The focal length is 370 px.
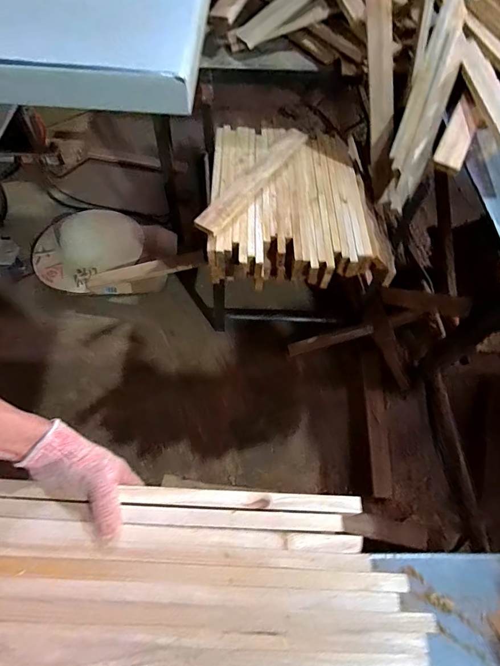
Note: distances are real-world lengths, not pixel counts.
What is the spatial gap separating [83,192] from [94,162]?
0.150 m

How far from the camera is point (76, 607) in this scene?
1.288 ft

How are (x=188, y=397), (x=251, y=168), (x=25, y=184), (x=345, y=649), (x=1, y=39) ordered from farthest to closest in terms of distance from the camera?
(x=25, y=184)
(x=188, y=397)
(x=251, y=168)
(x=1, y=39)
(x=345, y=649)

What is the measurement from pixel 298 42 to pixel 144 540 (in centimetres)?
125.0

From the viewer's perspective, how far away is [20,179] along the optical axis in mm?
1719

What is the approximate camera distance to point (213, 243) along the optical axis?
2.906ft

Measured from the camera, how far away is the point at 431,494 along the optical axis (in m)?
1.176

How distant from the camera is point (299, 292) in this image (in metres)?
1.362

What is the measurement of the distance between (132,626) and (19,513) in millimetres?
175

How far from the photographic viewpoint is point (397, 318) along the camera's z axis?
135.8cm

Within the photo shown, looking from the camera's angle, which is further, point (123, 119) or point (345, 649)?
point (123, 119)

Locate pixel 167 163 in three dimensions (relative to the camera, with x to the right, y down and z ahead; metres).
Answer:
(-0.334, -0.686, 1.509)

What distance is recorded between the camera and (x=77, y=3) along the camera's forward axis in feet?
2.307

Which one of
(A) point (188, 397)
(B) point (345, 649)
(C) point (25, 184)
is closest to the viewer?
(B) point (345, 649)

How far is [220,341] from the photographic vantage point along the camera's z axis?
4.488ft

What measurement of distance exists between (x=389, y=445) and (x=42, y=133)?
1858 millimetres

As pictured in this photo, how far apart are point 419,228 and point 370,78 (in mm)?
777

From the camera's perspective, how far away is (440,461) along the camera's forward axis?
1214 millimetres

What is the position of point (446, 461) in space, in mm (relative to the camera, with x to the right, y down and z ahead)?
(636, 417, 1209)

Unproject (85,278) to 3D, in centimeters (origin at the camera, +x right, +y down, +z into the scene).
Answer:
(-60.7, -20.0, 137.6)

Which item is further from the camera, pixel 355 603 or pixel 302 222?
pixel 302 222

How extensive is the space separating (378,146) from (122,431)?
3.809ft
